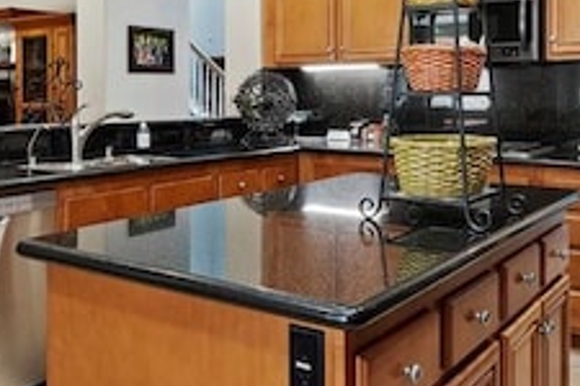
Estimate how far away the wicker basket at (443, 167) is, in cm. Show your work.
Endpoints: (391, 167), (495, 167)
Real size ≈ 24.6 cm
Size in pixels = 495 - 391 = 104 px
Focal length ≈ 710 px
Depth = focal length · real size / size in pixels = 710 · 24.6 / 104 = 167.9 cm
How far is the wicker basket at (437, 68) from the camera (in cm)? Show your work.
Endpoints: (401, 64), (484, 64)
Real size ≈ 19.4 cm
Size in pixels = 484 - 401 = 83 px
Depth = focal length · real size / size in pixels = 710 · 19.4 / 83 = 166.0 cm
